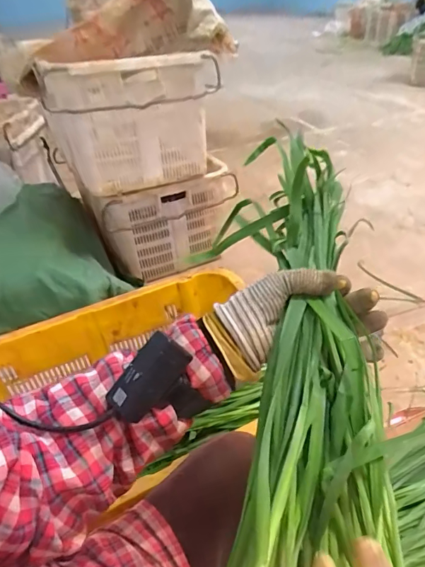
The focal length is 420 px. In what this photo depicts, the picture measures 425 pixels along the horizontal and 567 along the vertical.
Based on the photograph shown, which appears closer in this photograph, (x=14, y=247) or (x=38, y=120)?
(x=14, y=247)

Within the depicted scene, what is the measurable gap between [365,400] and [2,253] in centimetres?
134.1

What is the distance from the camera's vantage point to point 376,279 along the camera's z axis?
161.9 cm

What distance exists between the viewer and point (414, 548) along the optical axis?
0.44 m

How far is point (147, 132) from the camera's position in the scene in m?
1.50

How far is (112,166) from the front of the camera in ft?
4.77

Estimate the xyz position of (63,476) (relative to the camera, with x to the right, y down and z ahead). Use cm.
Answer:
(-11.1, 14.7, 30.9)

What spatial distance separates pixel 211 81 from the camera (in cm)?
136.1

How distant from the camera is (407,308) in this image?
4.647 feet

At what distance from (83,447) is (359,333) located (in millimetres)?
258

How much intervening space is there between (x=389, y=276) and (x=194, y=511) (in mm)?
1374

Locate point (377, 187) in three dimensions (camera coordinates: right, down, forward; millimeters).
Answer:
(868, -480, 2210)

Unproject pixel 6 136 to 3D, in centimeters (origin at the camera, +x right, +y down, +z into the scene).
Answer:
(-95.2, -65.8, 222.6)

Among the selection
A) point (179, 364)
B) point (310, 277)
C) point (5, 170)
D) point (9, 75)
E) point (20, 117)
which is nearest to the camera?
point (179, 364)

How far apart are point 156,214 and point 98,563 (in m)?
1.29

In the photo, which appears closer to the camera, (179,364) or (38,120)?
(179,364)

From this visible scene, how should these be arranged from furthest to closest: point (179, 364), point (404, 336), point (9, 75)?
point (9, 75), point (404, 336), point (179, 364)

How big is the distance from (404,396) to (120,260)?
112.4cm

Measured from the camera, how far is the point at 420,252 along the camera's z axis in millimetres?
1638

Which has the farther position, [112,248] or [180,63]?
[112,248]

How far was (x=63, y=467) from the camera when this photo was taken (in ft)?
1.04

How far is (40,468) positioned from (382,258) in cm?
163.1

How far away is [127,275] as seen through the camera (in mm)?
1719
